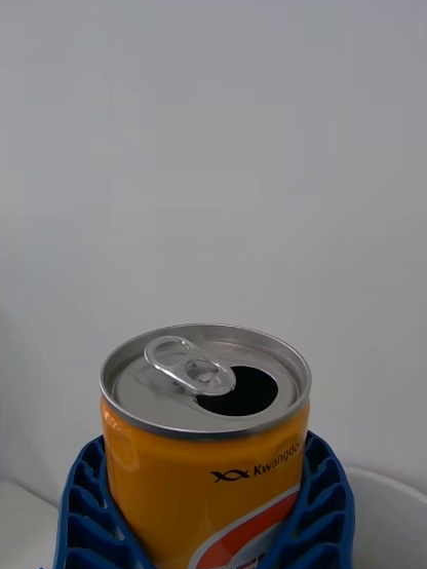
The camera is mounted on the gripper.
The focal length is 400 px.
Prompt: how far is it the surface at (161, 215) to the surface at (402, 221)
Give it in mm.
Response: 189 mm

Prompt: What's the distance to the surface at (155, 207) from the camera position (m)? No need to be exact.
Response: 0.35 m

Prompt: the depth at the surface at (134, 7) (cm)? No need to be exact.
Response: 30 cm

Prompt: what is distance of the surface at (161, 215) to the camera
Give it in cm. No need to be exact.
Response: 35 cm

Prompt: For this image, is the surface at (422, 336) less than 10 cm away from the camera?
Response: No

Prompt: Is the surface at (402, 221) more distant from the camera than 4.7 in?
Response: Yes

